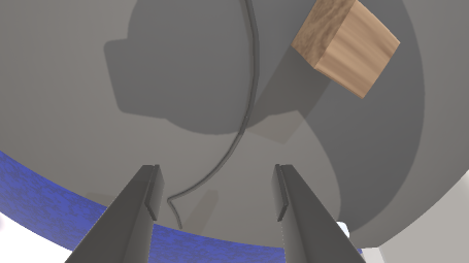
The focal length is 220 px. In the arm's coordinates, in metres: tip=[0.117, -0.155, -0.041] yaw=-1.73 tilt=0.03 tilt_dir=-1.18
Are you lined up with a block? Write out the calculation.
Block: pixel (345, 42)
Where the gripper would land: (216, 121)
Error right in the image ≈ 0.059 m
Error up in the image ≈ 0.068 m
Image right, in the arm's axes = (cos(yaw), sin(yaw)) = (cos(-1.73), sin(-1.73)) = (-0.159, -0.987)
Image up, in the arm's axes = (-sin(yaw), cos(yaw)) = (0.987, -0.159)
Move = error right · image right + error up · image up = 0.059 · (-0.159, -0.987) + 0.068 · (0.987, -0.159) = (0.058, -0.069) m
Target = tip + move = (0.117, -0.155) + (0.058, -0.069) = (0.175, -0.224) m
Length of the move = √(0.058² + (-0.069)²) = 0.090 m
Lined up (within 0.02 m)? 0.090 ≥ 0.02, so no
